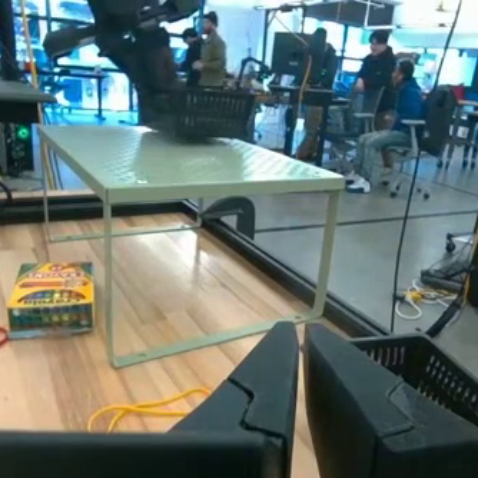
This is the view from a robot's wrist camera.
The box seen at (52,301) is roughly 7 cm across.
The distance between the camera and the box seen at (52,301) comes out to 43 cm.
